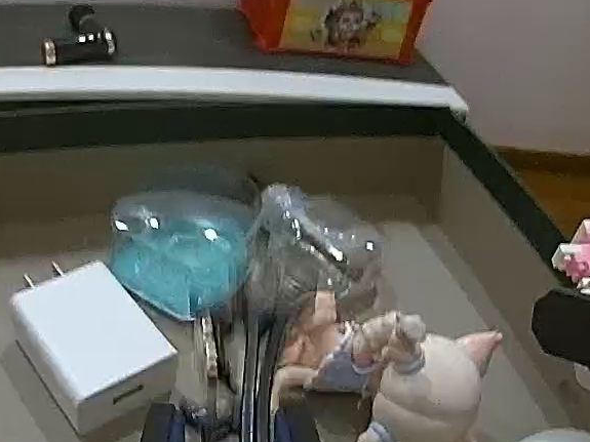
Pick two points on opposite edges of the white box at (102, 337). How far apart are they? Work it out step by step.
Real size ≈ 4.1 cm
Edges: (41, 377), (143, 312)
Size in pixels = √((143 - 41)² + (377 - 312)²) = 121 px
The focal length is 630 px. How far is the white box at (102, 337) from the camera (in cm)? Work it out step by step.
Depth = focal length × real size / size in pixels = 630 × 4.1 / 121 = 21.3 cm
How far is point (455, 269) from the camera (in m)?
0.29
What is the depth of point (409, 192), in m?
0.32
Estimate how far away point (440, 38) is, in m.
1.43
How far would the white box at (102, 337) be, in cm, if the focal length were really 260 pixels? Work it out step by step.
Depth = focal length × real size / size in pixels = 260 × 4.1 / 121 = 8.8 cm
